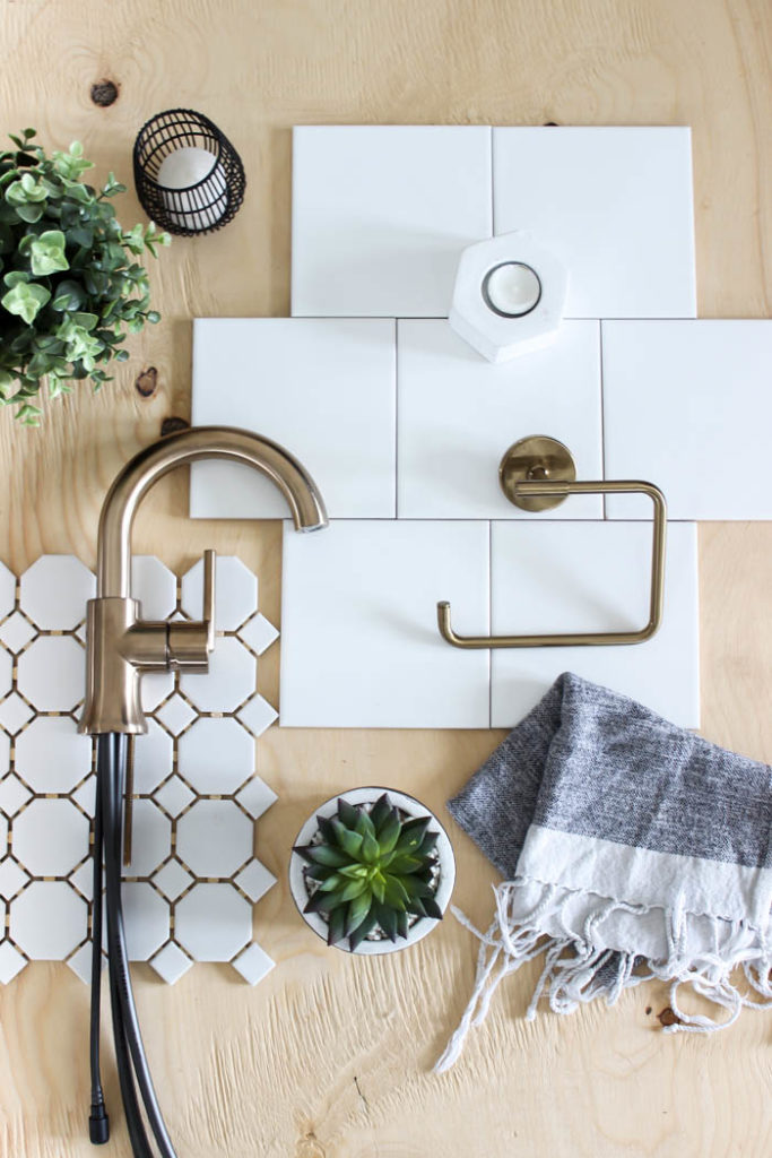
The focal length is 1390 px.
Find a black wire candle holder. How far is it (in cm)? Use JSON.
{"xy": [188, 173], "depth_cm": 96.7}
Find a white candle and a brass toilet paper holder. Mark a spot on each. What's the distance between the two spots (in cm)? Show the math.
White candle: pixel (193, 188), depth ≈ 96.7 cm
Brass toilet paper holder: pixel (546, 490), depth ≈ 94.5 cm
Offset across the image ≈ 32.3 cm
Depth offset = 96.7 - 94.5 = 2.2 cm
Total distance = √(offset across the image² + depth offset²) = √(32.3² + 2.2²) = 32.4 cm
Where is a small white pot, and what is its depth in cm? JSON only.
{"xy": [411, 812], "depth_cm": 93.5}
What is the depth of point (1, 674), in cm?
100.0
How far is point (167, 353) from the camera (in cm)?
101.7
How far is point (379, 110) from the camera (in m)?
1.026
